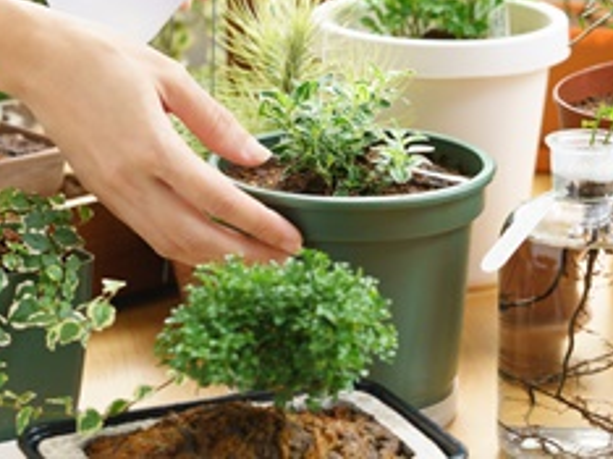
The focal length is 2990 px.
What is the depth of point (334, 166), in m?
1.650
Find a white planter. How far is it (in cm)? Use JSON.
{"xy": [472, 95], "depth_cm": 182.9}
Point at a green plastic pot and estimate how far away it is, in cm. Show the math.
Pixel: (407, 266)
Edges: (386, 198), (451, 415)
Size in pixels = √((451 - 386)² + (415 - 198)²) = 227 px
Real size ≈ 12.3 cm
Depth = focal length · real size / size in pixels = 2990 · 12.3 / 227 = 162.0 cm
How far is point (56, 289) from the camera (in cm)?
156.0
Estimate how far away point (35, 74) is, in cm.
149.3
